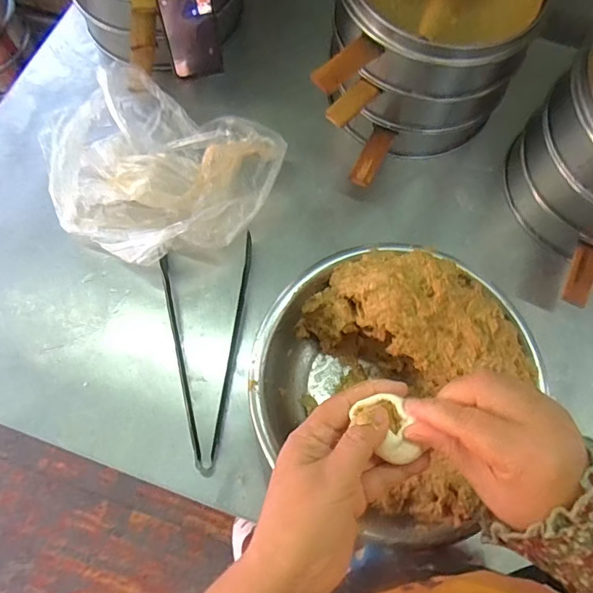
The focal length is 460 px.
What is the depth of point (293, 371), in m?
0.42
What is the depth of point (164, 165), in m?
0.54
